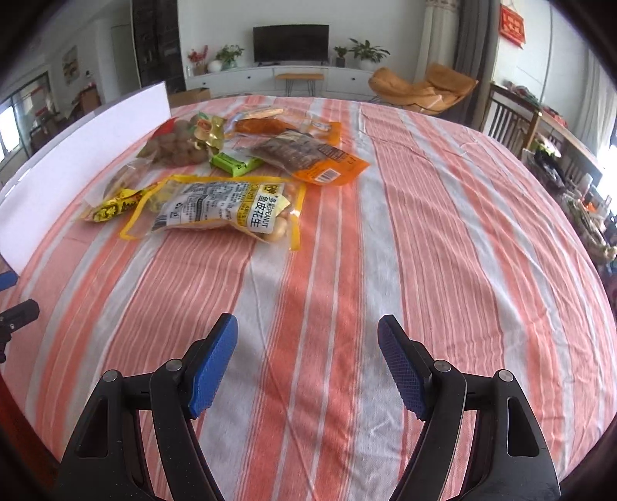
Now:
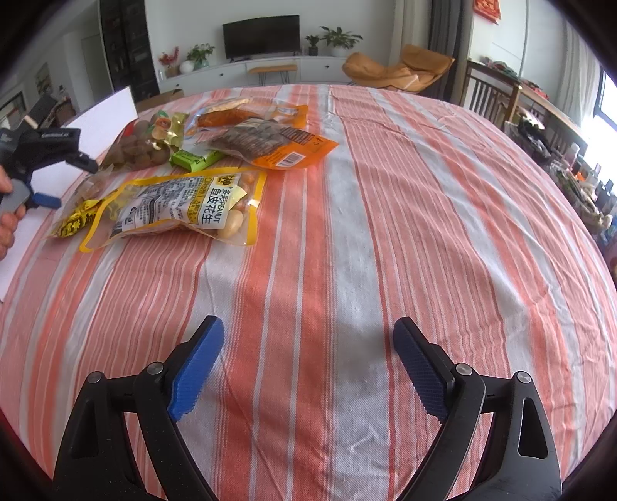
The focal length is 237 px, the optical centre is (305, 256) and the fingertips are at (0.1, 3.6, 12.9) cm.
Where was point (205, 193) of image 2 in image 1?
[253, 199]
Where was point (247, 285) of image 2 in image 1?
[290, 285]
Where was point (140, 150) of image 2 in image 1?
[179, 147]
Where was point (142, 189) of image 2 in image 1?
[185, 185]
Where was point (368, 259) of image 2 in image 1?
[393, 271]
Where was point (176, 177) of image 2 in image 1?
[221, 180]
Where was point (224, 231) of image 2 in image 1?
[271, 236]
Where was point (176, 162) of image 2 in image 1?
[216, 163]
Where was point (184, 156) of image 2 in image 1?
[226, 160]
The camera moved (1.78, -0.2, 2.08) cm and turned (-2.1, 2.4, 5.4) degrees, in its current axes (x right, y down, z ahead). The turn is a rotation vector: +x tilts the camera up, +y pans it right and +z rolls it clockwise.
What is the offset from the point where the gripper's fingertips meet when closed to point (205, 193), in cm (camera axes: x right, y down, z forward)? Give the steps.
Match in image 1: (253, 199)
Lens distortion: too large to triangulate
Depth by eye ≈ 14.6 cm
Right of the camera ≈ -6.8 cm
Down from the camera ≈ -4.3 cm
Offset = (right, down, depth) - fingertips = (-6.8, -4.3, 14.6) - (0.1, 3.6, 12.9) = (-6.9, -7.9, 1.7) cm
Would closing now pinch that exact spot? no
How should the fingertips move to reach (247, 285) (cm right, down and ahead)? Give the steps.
Match in image 1: (290, 285)
Lens distortion: small
Corrected for the turn = (290, 285) rotated by (2.1, -2.4, -5.4) degrees = (282, 278)
Shift in x = 282 - 247 = 35 px
Pixels from centre = 282 - 305 = -23 px
Depth = (focal length · move right - pixels from centre · move ahead) / shift = (237 · 1.78 - (-23) · 2.08) / 35 = (421.86 - (-47.84)) / 35 = 469.7 / 35 = 13.4 cm
Right of the camera = (x - centre x) · depth / focal length = (247 - 305) · 13.4 / 237 = -3.3 cm
Down from the camera = (y - centre y) · depth / focal length = (285 - 256) · 13.4 / 237 = 1.6 cm
Offset = (right, down, depth) - fingertips = (-3.3, 1.6, 13.4) - (0.1, 3.6, 12.9) = (-3.4, -2.0, 0.5) cm
Would closing now pinch that exact spot? maybe
